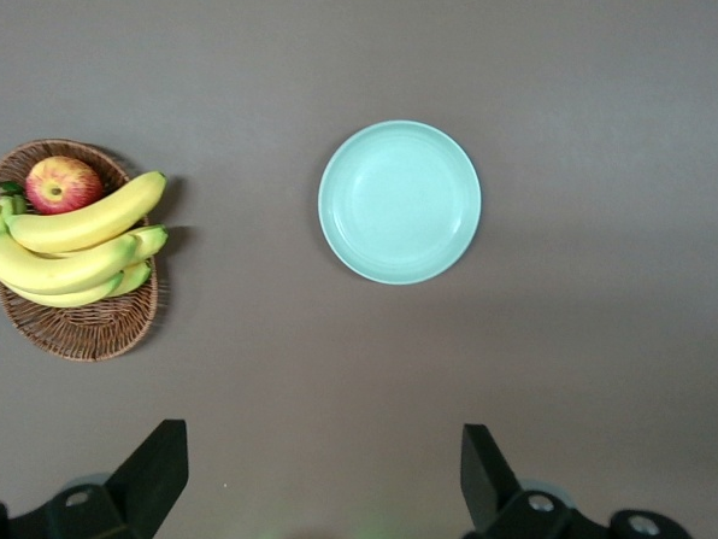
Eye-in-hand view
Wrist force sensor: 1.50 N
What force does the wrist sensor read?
The wrist force sensor reads 1.50 N.
Judge whether point 457,25 lies more than 100 centimeters away from the camera.
no
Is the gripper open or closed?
The gripper is open.
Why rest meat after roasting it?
Resting lets the juices settle back into the meat, so less is lost when it is cut.
How much distance separates the camera from point 364,356, in cm?
63.8 centimeters
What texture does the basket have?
Woven, like wicker
Can you tell how much farther the camera is from point 343,364 than from point 52,185, in cm?
12.5 centimeters
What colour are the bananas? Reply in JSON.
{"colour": "yellow"}
Tell me if the plate seen at 401,201 is beyond 40 centimeters from the camera.
yes
